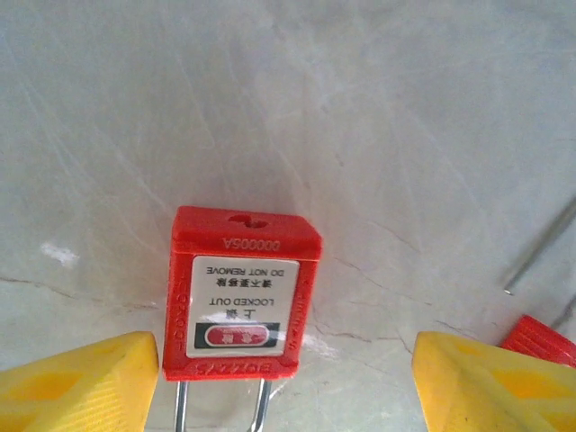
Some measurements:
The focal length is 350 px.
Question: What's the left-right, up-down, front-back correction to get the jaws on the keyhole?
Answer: left by 1.1 centimetres; up by 2.7 centimetres; forward by 2.2 centimetres

